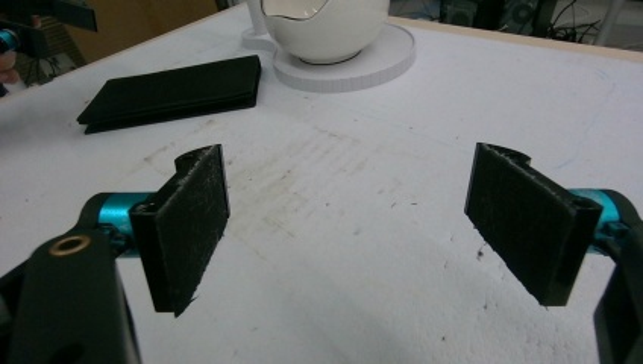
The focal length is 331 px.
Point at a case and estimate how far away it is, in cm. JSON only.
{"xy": [173, 91], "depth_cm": 35.2}
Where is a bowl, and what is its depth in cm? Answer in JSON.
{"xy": [326, 25], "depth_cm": 30.3}
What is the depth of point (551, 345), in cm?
14.8
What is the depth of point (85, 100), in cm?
40.9
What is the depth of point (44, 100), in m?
0.427
